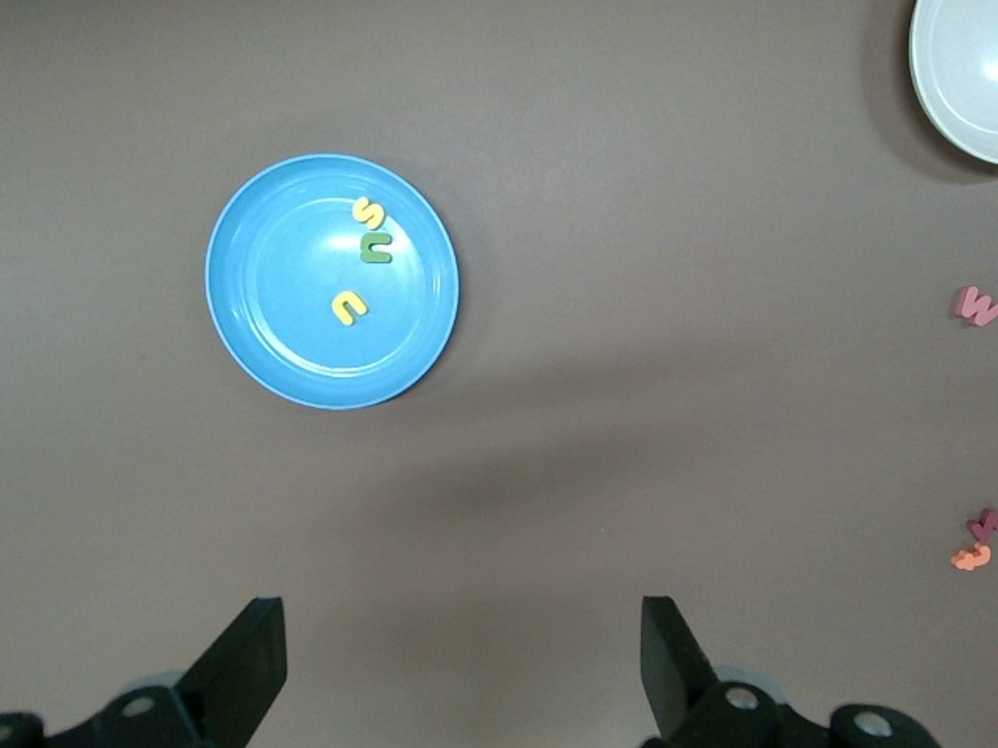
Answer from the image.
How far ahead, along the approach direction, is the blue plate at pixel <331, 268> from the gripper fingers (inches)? 13.1
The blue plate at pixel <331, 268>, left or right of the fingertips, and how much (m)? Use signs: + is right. -0.129
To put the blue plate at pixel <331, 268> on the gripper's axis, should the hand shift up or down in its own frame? up
